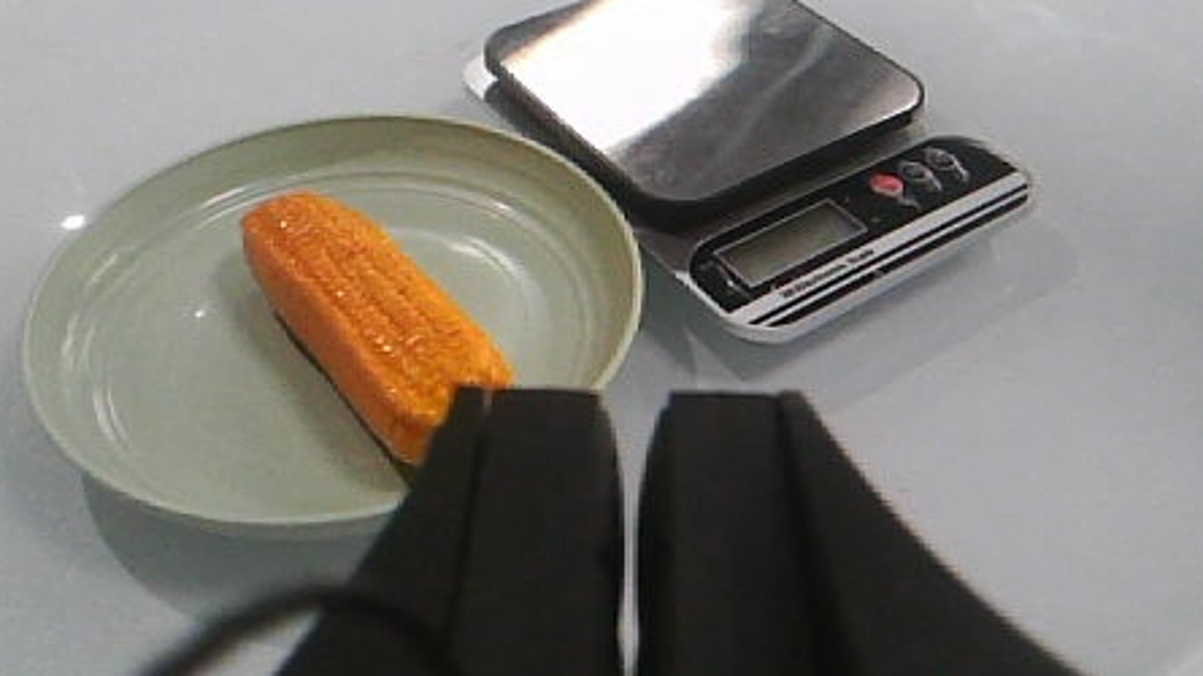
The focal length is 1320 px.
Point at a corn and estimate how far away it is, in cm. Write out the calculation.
Pixel: (396, 342)
Edge pixels: (312, 356), (416, 265)
Apparent size = √((416 - 312)² + (356 - 265)²) = 138 px
Real size ≈ 4.2 cm
Depth = focal length · real size / apparent size = 1320 · 4.2 / 138 = 40.2 cm
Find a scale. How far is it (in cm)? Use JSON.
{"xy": [760, 150], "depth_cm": 48.3}
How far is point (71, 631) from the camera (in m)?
0.364
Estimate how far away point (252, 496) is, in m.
0.388
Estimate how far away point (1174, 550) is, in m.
0.390
